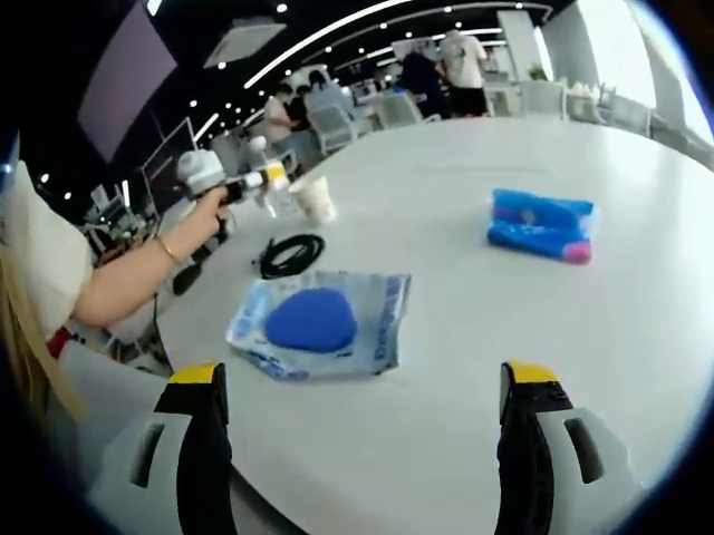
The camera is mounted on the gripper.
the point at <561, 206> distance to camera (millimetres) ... 191
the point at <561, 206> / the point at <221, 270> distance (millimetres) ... 583
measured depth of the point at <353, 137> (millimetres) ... 2221
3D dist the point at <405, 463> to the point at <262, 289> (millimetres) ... 260
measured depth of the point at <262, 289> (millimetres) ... 293
